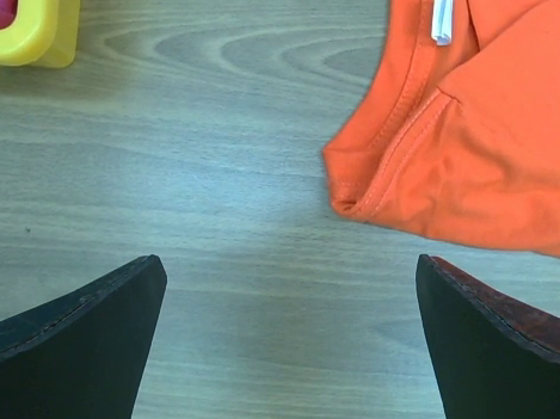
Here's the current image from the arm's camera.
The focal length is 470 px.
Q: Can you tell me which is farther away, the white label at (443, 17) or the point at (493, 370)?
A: The white label at (443, 17) is the farther one.
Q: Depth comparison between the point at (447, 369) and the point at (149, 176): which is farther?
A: The point at (149, 176) sits farther back.
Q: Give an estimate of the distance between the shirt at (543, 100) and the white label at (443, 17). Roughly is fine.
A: That's roughly 69 mm.
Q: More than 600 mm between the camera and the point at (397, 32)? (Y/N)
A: N
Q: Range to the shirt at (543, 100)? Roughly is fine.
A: Approximately 239 mm.
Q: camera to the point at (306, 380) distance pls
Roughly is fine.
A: Around 254 mm.
